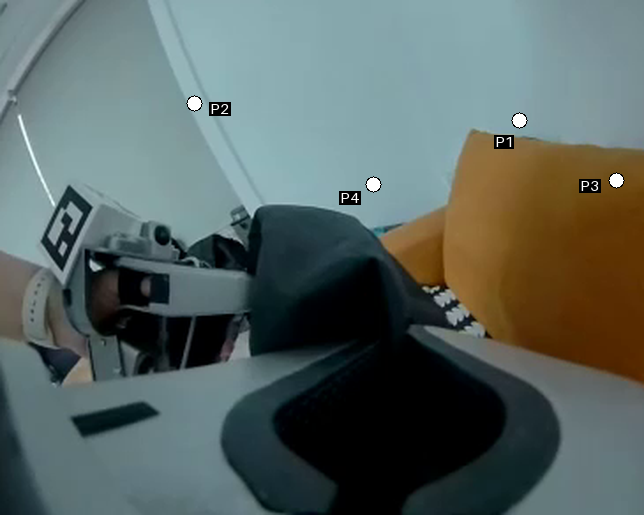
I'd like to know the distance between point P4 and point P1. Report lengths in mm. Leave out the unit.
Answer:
827
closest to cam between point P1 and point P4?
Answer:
point P1
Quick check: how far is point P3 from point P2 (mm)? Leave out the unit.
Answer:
1484
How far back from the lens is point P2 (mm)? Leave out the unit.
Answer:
1133
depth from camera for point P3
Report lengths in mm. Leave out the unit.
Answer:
132
